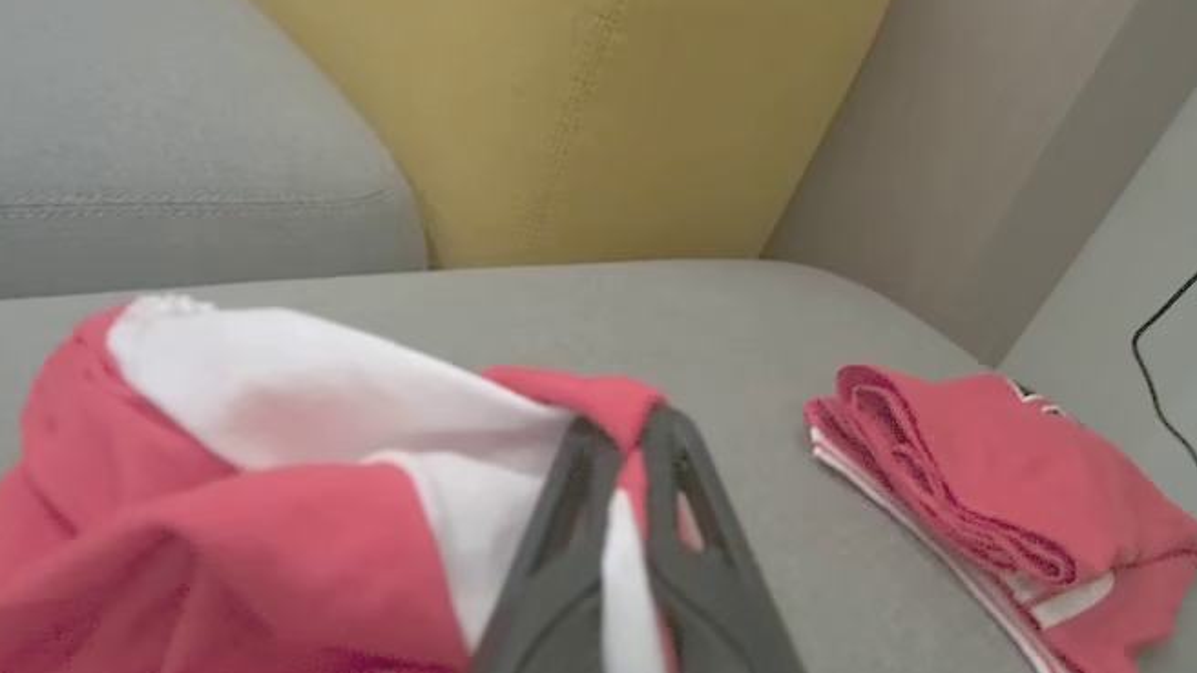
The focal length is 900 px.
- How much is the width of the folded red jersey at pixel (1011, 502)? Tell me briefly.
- About 16.1 cm across.
